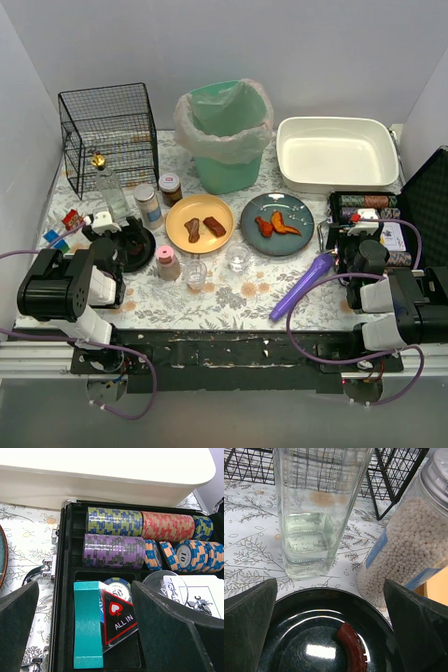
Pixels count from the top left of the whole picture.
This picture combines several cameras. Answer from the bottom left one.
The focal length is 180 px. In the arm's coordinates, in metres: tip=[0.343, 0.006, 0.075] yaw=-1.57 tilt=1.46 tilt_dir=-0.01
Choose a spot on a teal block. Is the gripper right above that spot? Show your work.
Teal block: pixel (88, 627)
Spot straight below the gripper: (81, 600)
Gap right in the picture ≈ 0.008 m
Gap up in the picture ≈ -0.023 m
Picture right, in the arm's axes = (cos(yaw), sin(yaw)) = (cos(-1.57), sin(-1.57)) = (0.001, -1.000)
Picture up, in the arm's axes = (-sin(yaw), cos(yaw)) = (1.000, 0.001)
Move = gap right × picture right + gap up × picture up = 0.008 × (0.001, -1.000) + (-0.023) × (1.000, 0.001) = (-0.023, -0.008) m
New position = tip + move = (0.343, 0.006) + (-0.023, -0.008) = (0.320, -0.002) m
Length of the move = √((-0.023)² + (-0.008)²) = 0.024 m
Lined up (within 0.02 m)? 0.024 ≥ 0.02, so no
